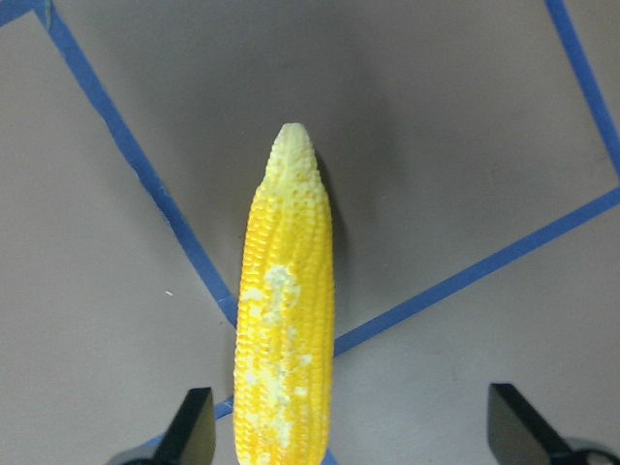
What's the camera's distance to the spot at (269, 267)?
about 8.4 in
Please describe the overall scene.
A yellow ear of corn lies on a grey surface that is crossed by blue lines. The dark fingers of a gripper are visible at the lower left and lower right of the view.
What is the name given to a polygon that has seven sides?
A heptagon
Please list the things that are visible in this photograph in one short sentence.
The photograph shows a yellow ear of corn, a grey surface marked with blue lines, and two dark gripper fingers.
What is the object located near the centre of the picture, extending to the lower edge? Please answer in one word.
Corn
Distance from camera to the corn near (286, 320): does it exceed 10 in?
no
